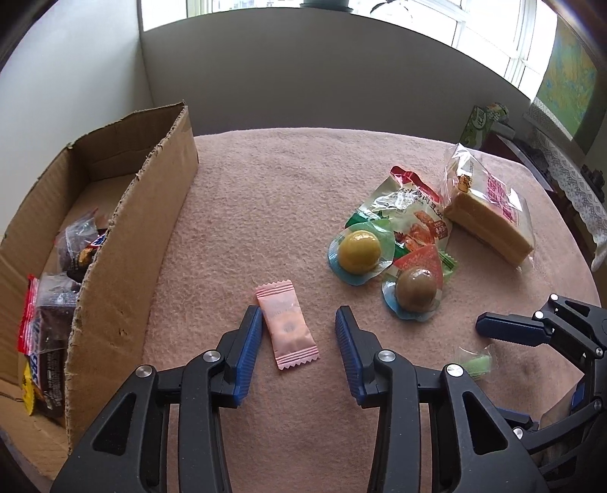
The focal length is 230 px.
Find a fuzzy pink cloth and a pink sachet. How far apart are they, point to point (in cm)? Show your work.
Fuzzy pink cloth: at (266, 197), depth: about 17.2 cm
Pink sachet: at (286, 324), depth: about 11.6 cm
Gap in the image plane: about 8.1 cm
Depth gap = 17.2 - 11.6 = 5.6 cm
Straight-line distance = sqrt(gap in the image plane^2 + depth gap^2) = sqrt(8.1^2 + 5.6^2) = 9.8 cm
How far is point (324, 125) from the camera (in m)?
0.646
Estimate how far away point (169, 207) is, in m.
0.134
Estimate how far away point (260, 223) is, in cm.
15.8
